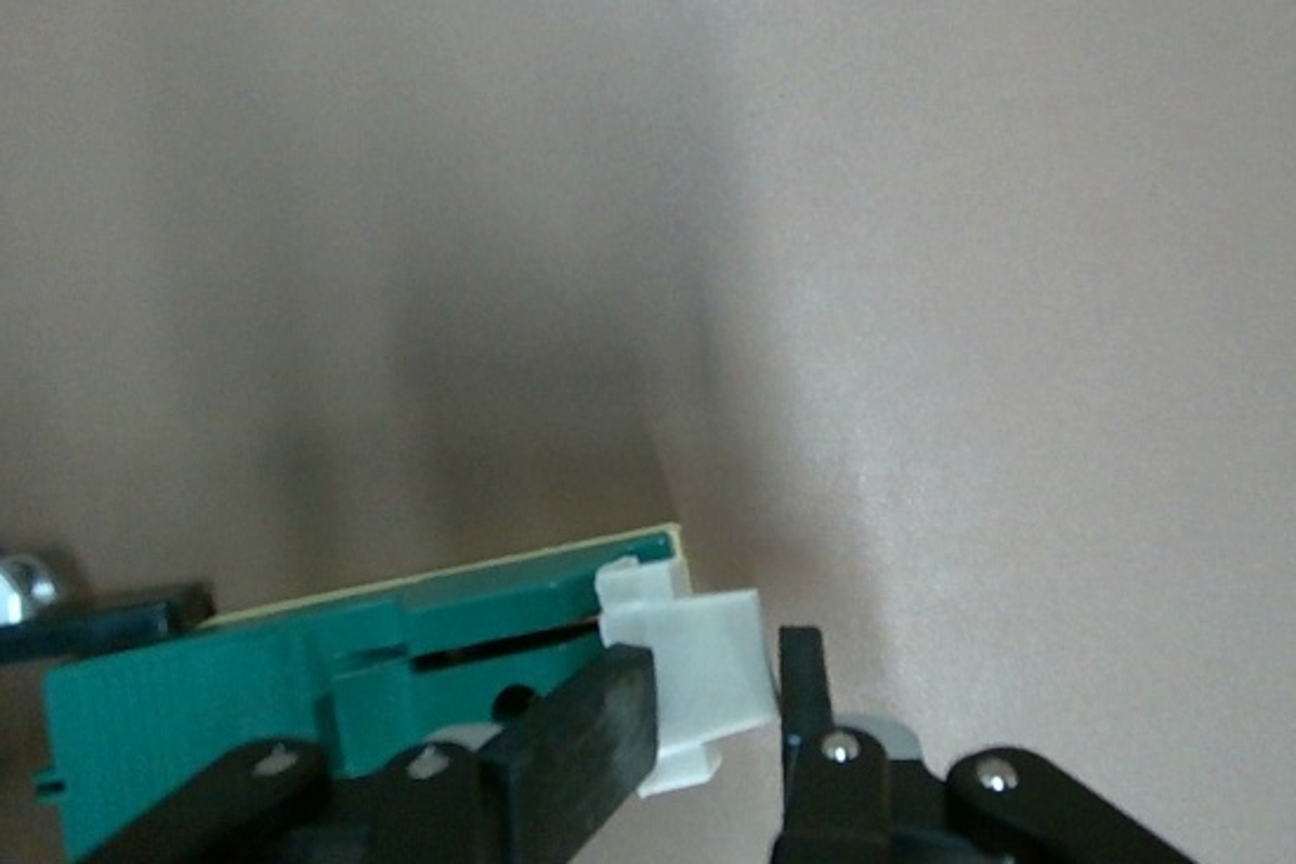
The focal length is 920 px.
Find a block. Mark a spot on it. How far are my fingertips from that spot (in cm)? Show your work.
Where the fingertips would meet: at (701, 692), depth ≈ 16.4 cm
Block: at (284, 699), depth ≈ 16.7 cm
Ahead = object depth - fingertip depth = 16.7 - 16.4 = 0.3 cm
Right of the fingertips ≈ -7.7 cm
Down from the fingertips ≈ 0.3 cm
Straight-line distance = √(ahead² + right² + down²) = √(0.3² + (-7.7)² + 0.3²) = 7.7 cm
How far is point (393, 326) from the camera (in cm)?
20.6
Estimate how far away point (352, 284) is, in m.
0.206
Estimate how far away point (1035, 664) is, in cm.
20.9
